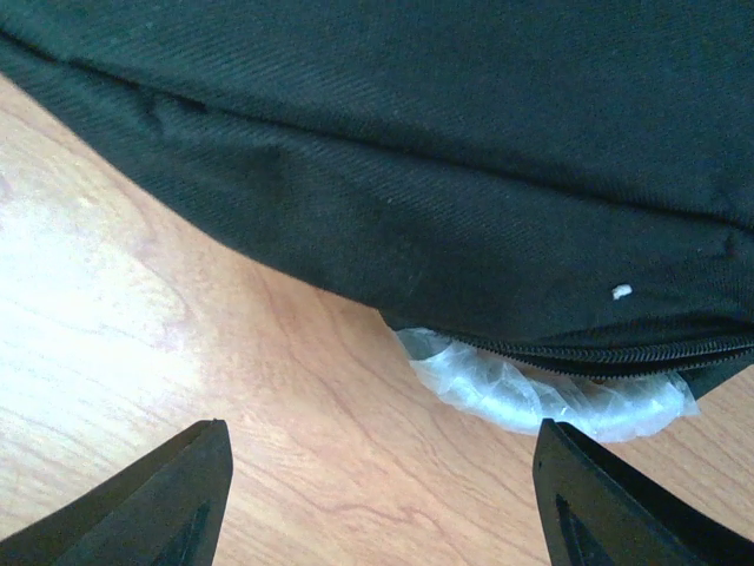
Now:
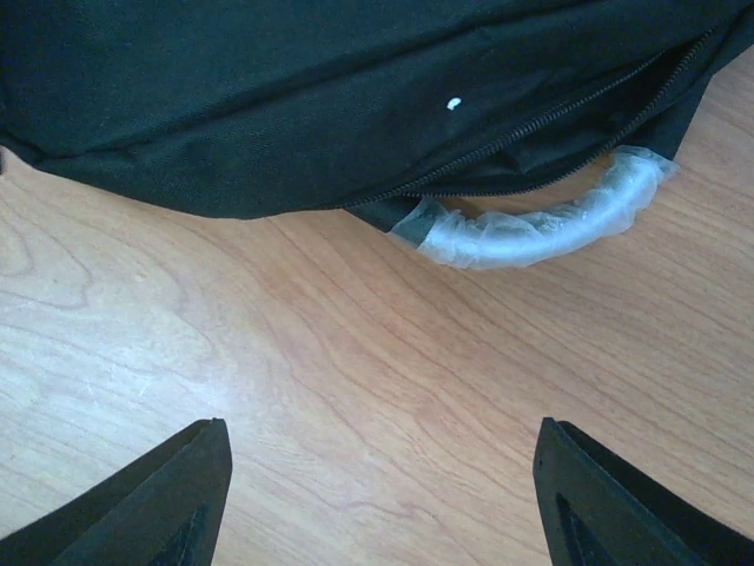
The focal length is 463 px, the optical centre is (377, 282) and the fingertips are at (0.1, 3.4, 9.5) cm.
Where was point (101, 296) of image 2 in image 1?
[25, 220]
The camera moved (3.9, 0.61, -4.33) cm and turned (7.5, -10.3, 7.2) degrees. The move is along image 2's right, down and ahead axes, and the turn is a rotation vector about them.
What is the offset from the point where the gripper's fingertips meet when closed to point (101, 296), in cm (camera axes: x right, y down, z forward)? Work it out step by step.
In image 1: (25, 220)
Lens distortion: small
With the camera's turn undone = (25, 220) rotated by (-7.5, 10.3, -7.2) degrees = (142, 319)
Shift in x = 142 - 101 = 41 px
Pixels from centre = 142 - 377 = -235 px
Depth = (focal length * move right - pixels from centre * move ahead) / shift = (463 * 3.9 - (-235) * (-4.33)) / 41 = (1805.7 - 1017.55) / 41 = 788.15 / 41 = 19.2 cm
Right of the camera = (x - centre x) * depth / focal length = (101 - 377) * 19.2 / 463 = -11.4 cm
Down from the camera = (y - centre y) * depth / focal length = (296 - 282) * 19.2 / 463 = 0.6 cm
From the fingertips = (right, down, depth) - fingertips = (-11.4, 0.6, 19.2) - (0.1, 3.4, 9.5) = (-11.5, -2.8, 9.7) cm
Between the fingers? no
